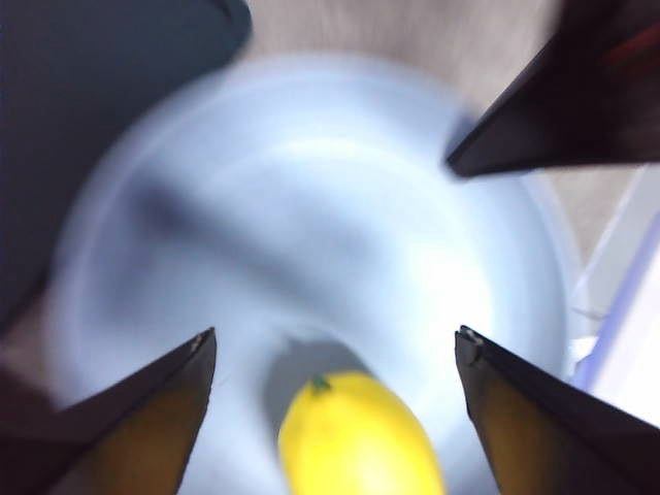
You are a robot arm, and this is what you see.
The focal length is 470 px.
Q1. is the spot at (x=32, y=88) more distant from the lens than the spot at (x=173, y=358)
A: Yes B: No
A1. A

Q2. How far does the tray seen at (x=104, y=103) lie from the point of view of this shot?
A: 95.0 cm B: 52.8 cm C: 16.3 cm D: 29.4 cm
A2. D

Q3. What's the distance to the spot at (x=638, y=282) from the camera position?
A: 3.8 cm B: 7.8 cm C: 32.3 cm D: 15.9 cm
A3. C

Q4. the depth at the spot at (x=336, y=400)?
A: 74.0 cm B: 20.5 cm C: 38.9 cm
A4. B

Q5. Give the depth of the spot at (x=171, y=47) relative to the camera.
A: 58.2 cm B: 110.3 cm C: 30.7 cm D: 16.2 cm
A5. C

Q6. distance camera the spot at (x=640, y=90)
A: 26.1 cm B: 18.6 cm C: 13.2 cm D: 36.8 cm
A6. C

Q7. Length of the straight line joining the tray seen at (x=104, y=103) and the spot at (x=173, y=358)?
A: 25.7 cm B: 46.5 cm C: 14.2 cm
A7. A

